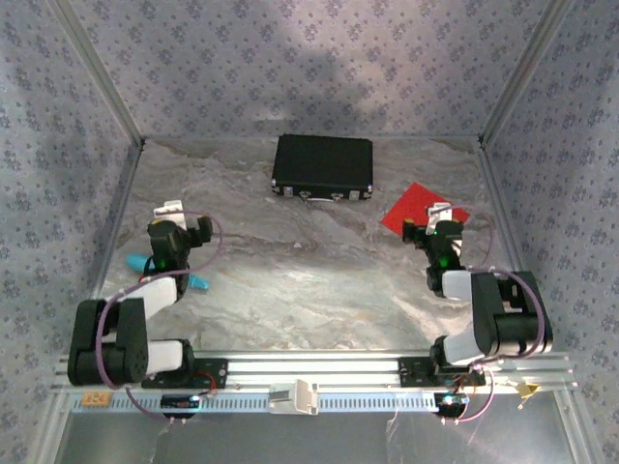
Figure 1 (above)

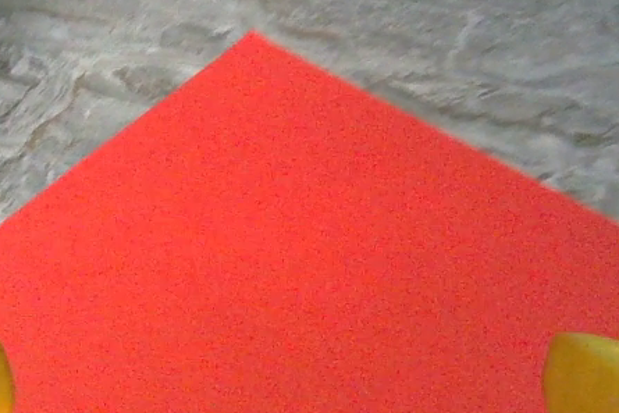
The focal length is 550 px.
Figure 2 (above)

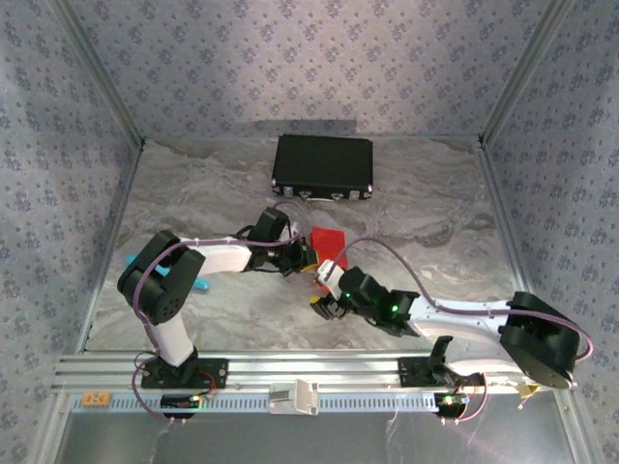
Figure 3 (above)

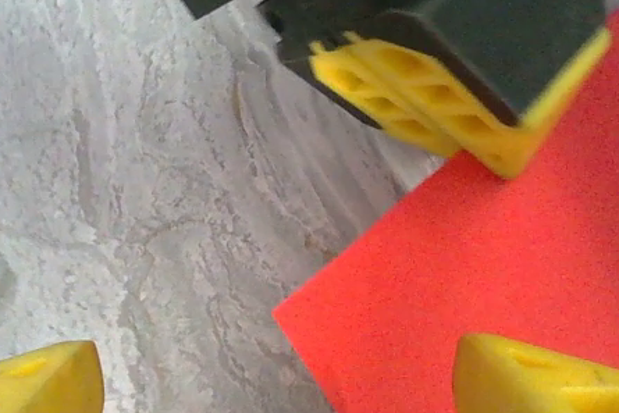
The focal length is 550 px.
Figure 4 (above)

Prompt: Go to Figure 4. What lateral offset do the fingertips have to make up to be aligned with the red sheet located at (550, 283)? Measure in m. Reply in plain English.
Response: That's 0.071 m right.

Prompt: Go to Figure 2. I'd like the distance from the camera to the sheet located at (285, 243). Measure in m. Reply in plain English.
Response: 0.196 m.

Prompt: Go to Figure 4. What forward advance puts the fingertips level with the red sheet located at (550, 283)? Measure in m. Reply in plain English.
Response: About 0.043 m along the axis.

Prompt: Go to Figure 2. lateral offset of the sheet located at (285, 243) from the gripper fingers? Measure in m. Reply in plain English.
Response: Roughly 0.004 m right.

